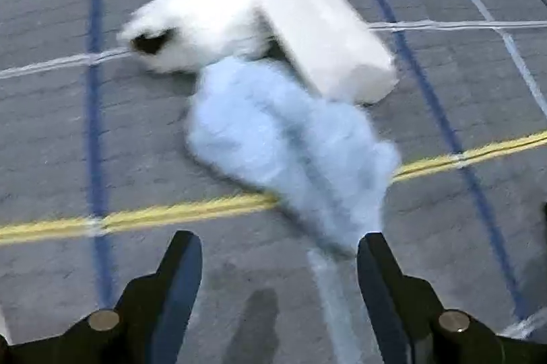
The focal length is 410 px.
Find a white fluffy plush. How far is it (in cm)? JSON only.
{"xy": [211, 19], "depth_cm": 20.0}
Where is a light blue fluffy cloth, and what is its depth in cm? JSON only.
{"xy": [256, 125], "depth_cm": 19.4}
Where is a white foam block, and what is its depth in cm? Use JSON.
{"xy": [335, 52], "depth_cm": 19.1}
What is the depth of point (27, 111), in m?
0.212
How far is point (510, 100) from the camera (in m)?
0.268
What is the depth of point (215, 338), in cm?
16.8
